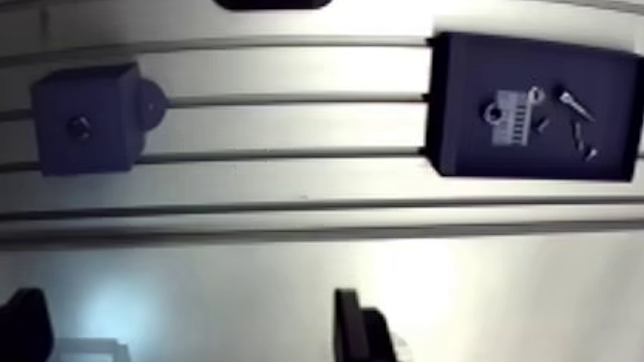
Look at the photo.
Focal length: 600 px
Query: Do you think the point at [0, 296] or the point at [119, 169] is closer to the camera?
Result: point at [119, 169]
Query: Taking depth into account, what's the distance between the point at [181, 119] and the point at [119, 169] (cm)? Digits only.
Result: 8.5
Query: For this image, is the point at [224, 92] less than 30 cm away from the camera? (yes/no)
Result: no
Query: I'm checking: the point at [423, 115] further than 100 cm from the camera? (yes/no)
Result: no
